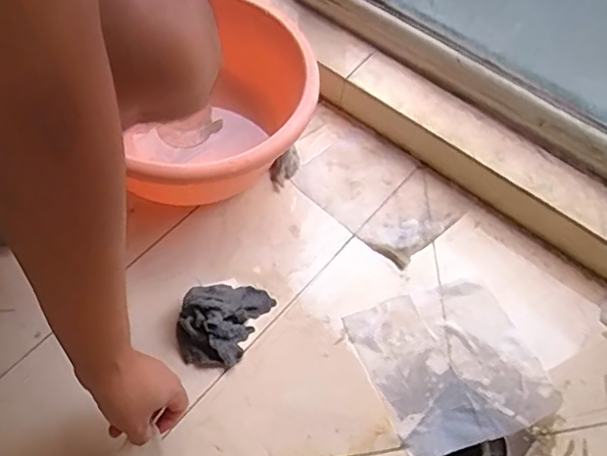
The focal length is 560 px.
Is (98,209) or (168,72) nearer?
(98,209)

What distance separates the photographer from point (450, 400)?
60.9 centimetres

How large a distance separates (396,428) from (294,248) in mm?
232

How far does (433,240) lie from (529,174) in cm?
13.8

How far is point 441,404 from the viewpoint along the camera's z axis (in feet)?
1.985

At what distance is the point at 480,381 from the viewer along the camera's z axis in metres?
0.626

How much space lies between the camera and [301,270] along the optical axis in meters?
0.665

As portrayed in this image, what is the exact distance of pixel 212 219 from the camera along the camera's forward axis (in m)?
0.696

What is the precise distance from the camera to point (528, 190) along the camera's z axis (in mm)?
704

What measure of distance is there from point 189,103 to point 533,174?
0.482 meters

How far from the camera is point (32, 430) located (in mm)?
525

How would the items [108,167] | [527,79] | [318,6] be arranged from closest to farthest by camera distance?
1. [108,167]
2. [527,79]
3. [318,6]

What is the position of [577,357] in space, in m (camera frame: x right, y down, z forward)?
(0.294, 0.143, 0.647)

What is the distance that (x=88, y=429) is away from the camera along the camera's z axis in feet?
1.729

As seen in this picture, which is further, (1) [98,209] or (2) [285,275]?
(2) [285,275]

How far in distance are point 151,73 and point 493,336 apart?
1.569 feet

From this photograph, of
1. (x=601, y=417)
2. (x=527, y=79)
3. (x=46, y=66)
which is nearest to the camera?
(x=46, y=66)

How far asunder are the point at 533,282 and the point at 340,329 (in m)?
0.244

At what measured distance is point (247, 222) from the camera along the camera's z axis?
2.288ft

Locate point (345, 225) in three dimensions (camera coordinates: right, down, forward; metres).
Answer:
(0.049, -0.003, 0.711)

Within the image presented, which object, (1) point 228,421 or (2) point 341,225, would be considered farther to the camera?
(2) point 341,225

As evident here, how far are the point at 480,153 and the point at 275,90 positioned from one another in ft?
0.876

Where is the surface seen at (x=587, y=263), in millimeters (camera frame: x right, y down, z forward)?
(326, 43, 700)
